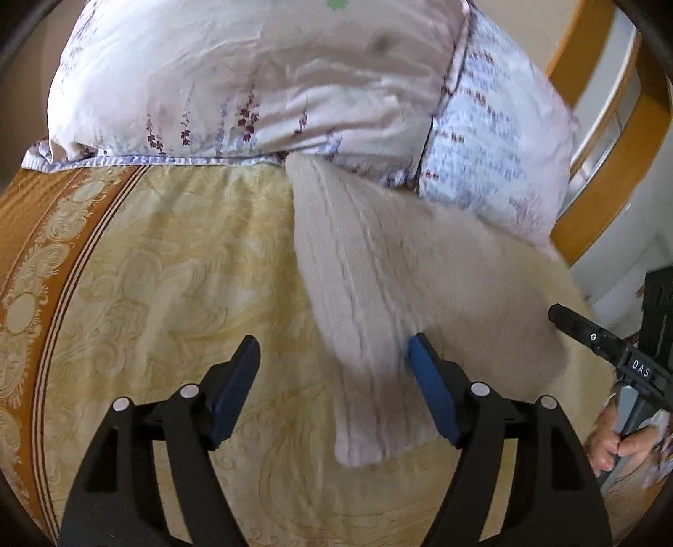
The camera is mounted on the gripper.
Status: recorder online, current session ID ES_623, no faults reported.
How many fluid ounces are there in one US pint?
There are 16 US fluid ounces in one US pint.
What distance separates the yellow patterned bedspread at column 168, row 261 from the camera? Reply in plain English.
Roughly 16.0 cm from the viewpoint.
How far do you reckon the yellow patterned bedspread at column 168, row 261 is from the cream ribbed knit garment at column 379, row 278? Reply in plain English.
~14.7 cm
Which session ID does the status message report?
The status message reports session ID ES_623.
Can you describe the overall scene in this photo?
A gripper with two dark jaws is held over a bed, where a soft, pale piece of fabric lies in the middle. Pillows with printed covers rest at the far side, and a hand holding another dark device shows at the right edge.
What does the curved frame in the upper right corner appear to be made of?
It appears to be made of wood.
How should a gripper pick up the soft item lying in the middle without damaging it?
It should pinch a fold of the fabric gently and lift slowly so the material doesn't snag or stretch.
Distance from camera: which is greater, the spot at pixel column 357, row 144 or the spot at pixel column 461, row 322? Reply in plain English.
Looks like the spot at pixel column 357, row 144.
